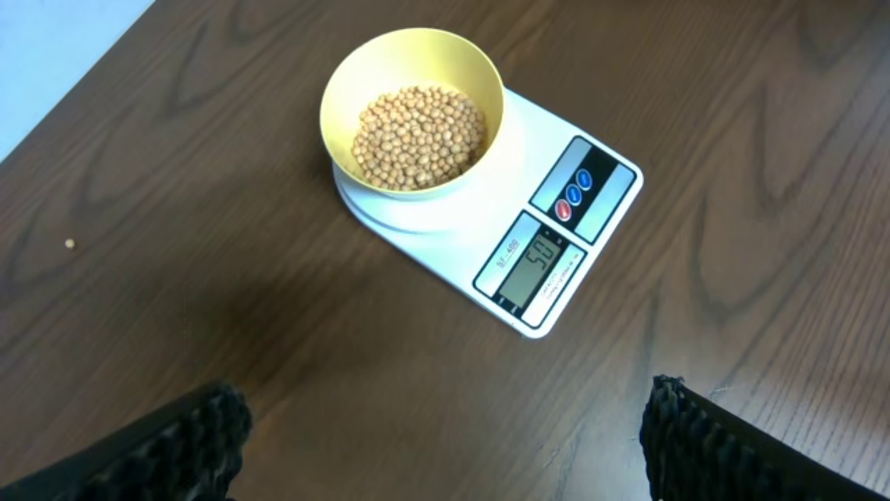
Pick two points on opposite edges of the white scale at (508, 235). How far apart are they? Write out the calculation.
True span ≈ 14.9 cm
Edge pixels: (428, 268), (537, 107)
Span in the image = √((537 - 428)² + (268 - 107)²) = 194 px
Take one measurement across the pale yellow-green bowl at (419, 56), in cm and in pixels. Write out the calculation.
True span ≈ 11.9 cm
Edge pixels: (320, 113), (504, 113)
Span in the image = 504 - 320 = 184 px
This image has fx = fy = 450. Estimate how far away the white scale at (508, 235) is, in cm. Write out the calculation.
Depth = focal length × true span / span in the image = 450 × 14.9 / 194 = 34.6 cm
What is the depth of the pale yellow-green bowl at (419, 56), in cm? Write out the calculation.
Depth = focal length × true span / span in the image = 450 × 11.9 / 184 = 29.1 cm
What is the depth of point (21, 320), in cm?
35.1
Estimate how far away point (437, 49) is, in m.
0.308
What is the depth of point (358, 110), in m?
0.322
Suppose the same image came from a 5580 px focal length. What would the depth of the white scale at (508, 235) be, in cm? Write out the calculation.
Depth = focal length × true span / span in the image = 5580 × 14.9 / 194 = 428.6 cm
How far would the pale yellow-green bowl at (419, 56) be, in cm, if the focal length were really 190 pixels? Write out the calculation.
Depth = focal length × true span / span in the image = 190 × 11.9 / 184 = 12.3 cm
